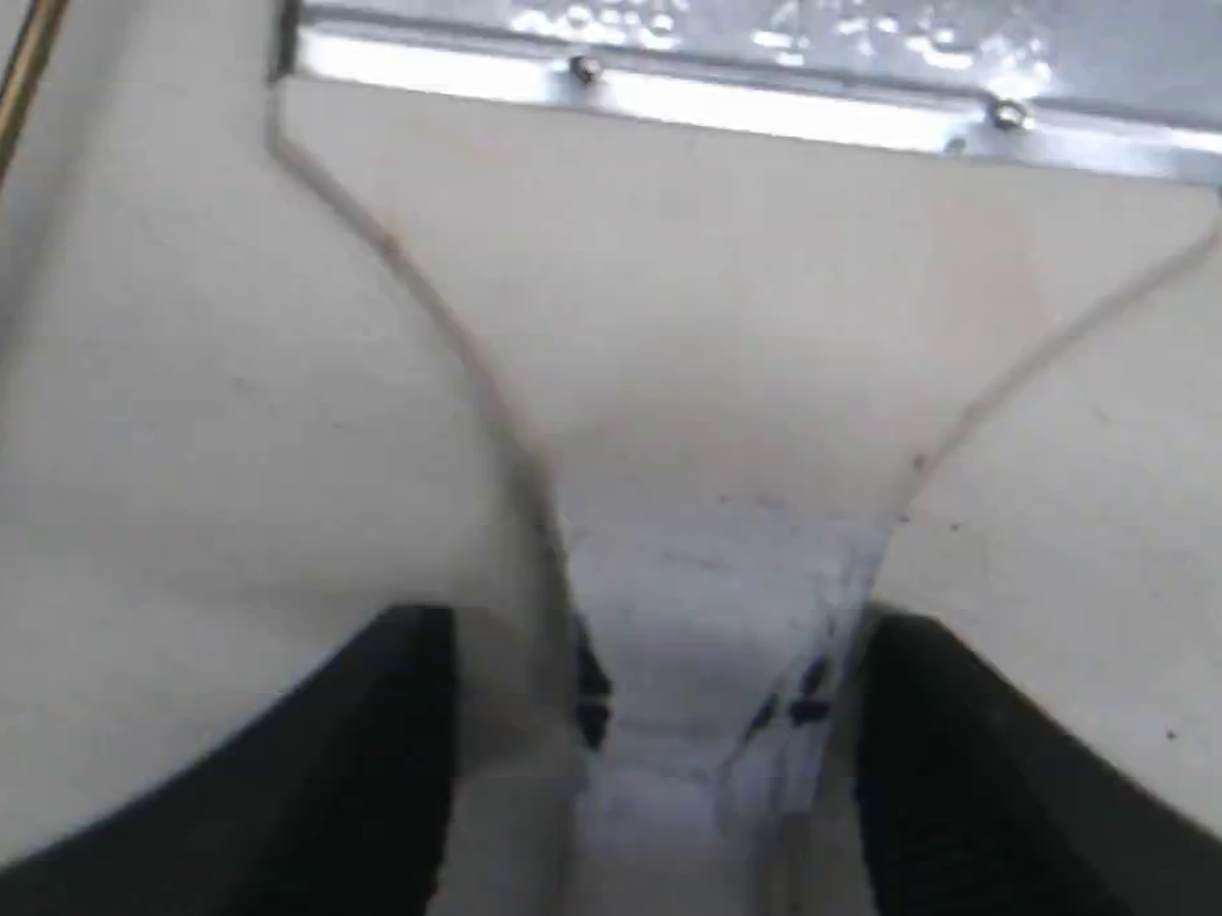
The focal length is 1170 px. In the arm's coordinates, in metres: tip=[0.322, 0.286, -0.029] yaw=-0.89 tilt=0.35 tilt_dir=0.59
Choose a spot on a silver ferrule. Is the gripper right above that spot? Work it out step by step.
Silver ferrule: pixel (767, 66)
Spot straight below the gripper: (657, 701)
Error right in the image ≈ 0.009 m
Error up in the image ≈ 0.065 m
Image right, in the arm's axes = (cos(yaw), sin(yaw)) = (cos(-0.89), sin(-0.89)) = (0.629, -0.777)
Image up, in the arm's axes = (-sin(yaw), cos(yaw)) = (0.777, 0.629)
Move = error right × image right + error up × image up = 0.009 × (0.629, -0.777) + 0.065 × (0.777, 0.629) = (0.056, 0.034) m
New position = tip + move = (0.322, 0.286) + (0.056, 0.034) = (0.378, 0.320) m
Length of the move = √(0.056² + 0.034²) = 0.066 m
Lined up (within 0.02 m)? 0.066 ≥ 0.02, so no
